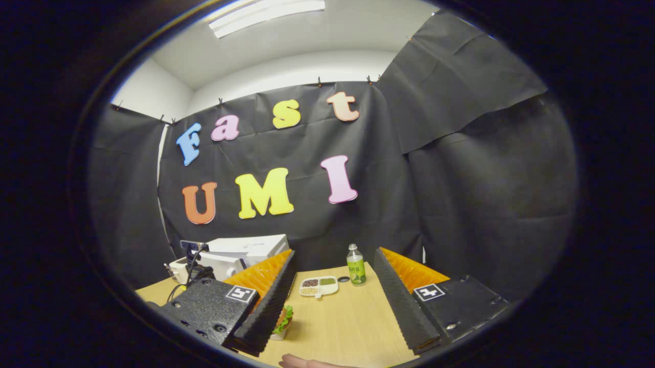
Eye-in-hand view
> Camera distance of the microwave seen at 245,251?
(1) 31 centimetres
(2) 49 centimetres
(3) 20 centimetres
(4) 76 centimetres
2
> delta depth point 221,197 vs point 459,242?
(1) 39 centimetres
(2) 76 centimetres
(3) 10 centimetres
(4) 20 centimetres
1
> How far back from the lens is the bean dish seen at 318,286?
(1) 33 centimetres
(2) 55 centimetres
2
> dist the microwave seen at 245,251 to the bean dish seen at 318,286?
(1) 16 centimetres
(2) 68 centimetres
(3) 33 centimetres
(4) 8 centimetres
3
